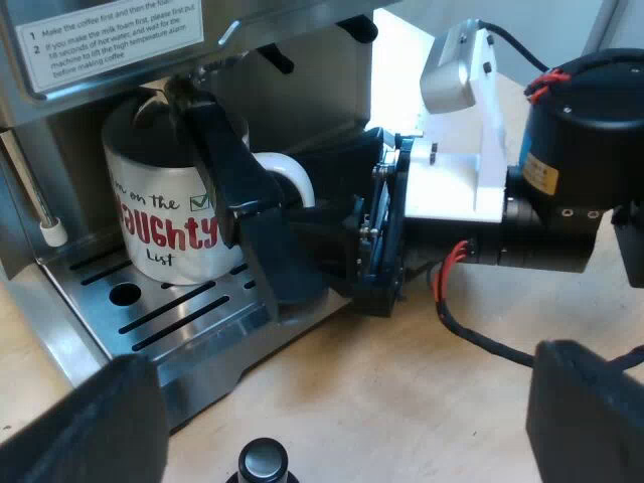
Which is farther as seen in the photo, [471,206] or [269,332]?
[269,332]

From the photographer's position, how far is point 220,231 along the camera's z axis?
0.248m

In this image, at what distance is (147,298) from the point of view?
0.376 m

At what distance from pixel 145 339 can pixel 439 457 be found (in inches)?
7.64

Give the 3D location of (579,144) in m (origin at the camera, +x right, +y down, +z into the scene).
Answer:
(0.113, -0.051, 0.279)

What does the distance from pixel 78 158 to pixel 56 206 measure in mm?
33

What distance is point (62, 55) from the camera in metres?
0.210

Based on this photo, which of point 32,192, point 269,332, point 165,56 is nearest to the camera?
point 165,56

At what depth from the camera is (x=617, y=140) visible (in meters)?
0.272

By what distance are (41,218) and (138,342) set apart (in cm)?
9.1

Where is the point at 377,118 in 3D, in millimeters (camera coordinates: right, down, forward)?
(50, -145, 638)

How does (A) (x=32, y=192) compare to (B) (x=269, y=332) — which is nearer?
(A) (x=32, y=192)

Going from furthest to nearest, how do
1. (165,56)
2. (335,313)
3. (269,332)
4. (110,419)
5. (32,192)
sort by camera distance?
(335,313) → (269,332) → (32,192) → (165,56) → (110,419)

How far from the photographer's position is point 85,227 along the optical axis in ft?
1.293

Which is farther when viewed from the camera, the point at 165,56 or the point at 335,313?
the point at 335,313

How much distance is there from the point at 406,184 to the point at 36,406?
0.865 feet

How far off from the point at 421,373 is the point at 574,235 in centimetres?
15.5

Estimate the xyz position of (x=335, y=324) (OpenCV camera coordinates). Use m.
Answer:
(0.004, 0.050, 0.447)

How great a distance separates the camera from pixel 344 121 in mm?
517

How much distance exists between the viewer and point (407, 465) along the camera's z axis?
37.8 cm

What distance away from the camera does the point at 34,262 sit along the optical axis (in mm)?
389

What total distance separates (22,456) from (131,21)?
181 mm

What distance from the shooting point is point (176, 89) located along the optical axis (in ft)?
0.922
